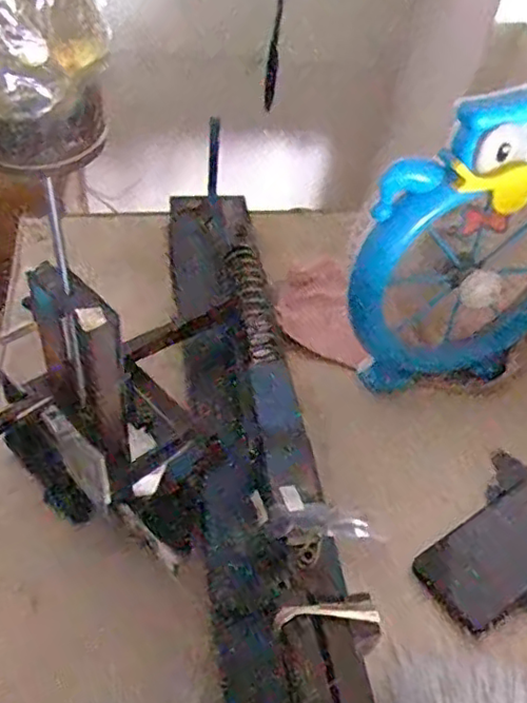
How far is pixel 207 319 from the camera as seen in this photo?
631 millimetres

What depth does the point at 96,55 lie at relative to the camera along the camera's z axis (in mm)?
261

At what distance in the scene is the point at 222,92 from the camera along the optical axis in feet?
3.92

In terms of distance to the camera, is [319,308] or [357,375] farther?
[319,308]

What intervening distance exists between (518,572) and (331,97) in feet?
2.94

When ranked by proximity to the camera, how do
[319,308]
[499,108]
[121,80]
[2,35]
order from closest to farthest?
[2,35] → [499,108] → [319,308] → [121,80]

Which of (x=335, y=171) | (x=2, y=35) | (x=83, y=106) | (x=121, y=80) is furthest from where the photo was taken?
(x=335, y=171)

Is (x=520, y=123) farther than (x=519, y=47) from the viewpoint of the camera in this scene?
No

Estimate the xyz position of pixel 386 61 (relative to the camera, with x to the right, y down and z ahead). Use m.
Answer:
(0.219, -0.518, 1.170)

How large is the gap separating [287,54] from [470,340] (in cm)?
59.5

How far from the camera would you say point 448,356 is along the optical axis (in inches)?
28.22

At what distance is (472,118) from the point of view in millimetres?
529

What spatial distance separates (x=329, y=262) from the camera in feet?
2.65

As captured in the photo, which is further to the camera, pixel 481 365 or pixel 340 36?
pixel 340 36

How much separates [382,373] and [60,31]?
52.9 centimetres

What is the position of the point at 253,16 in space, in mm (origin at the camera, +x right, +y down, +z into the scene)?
(-16, -544, 1055)

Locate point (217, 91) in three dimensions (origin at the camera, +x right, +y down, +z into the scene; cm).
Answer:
(-8.4, -47.6, 118.8)

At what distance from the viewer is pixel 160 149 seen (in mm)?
1236

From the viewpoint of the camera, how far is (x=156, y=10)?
0.87 meters

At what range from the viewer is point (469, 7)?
110.2cm

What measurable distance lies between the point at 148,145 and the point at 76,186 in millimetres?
153

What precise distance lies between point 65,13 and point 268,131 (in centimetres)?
92.4

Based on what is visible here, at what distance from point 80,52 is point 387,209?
0.37m
